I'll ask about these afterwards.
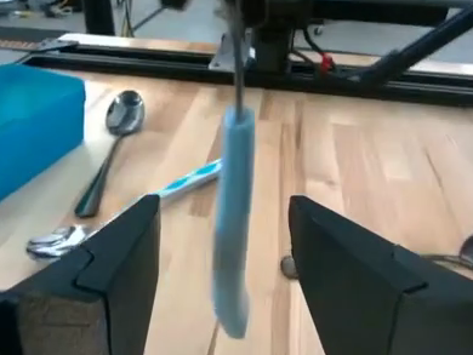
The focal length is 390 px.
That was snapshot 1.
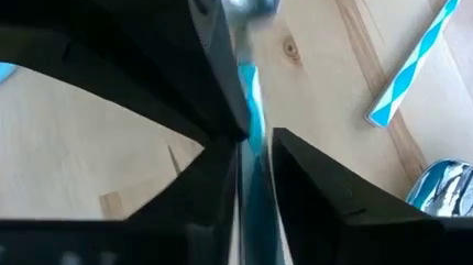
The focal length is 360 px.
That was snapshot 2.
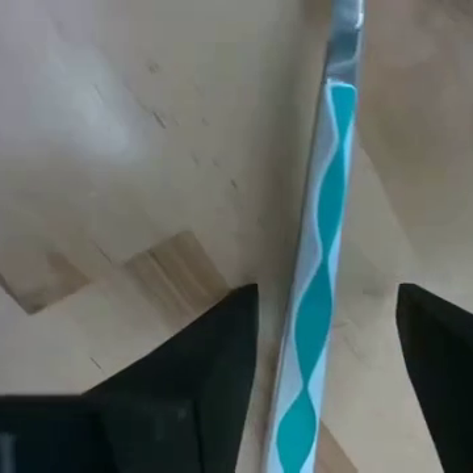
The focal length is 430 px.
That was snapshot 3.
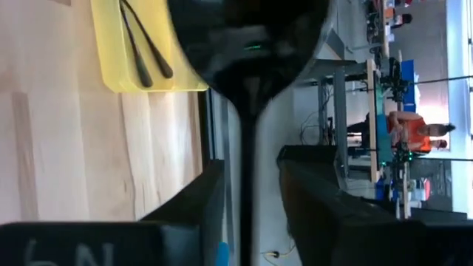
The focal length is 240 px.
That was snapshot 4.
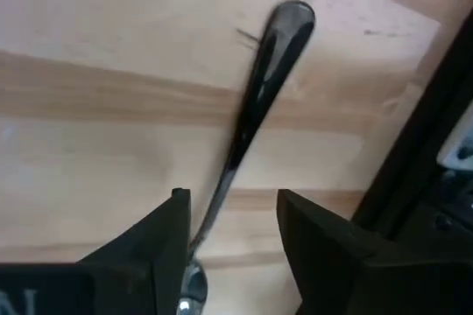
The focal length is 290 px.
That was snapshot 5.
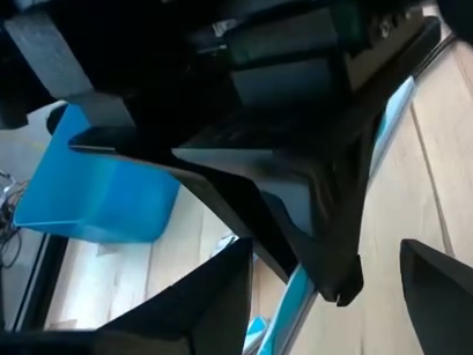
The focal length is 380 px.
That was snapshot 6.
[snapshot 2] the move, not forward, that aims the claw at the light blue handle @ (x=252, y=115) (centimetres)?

left by 0.3 cm; up by 0.8 cm

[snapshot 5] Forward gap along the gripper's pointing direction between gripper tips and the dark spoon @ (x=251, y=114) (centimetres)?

1.2 cm

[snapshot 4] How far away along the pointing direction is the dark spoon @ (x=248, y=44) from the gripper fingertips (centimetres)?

1.7 cm

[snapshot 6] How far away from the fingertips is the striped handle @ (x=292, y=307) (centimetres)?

1.8 cm

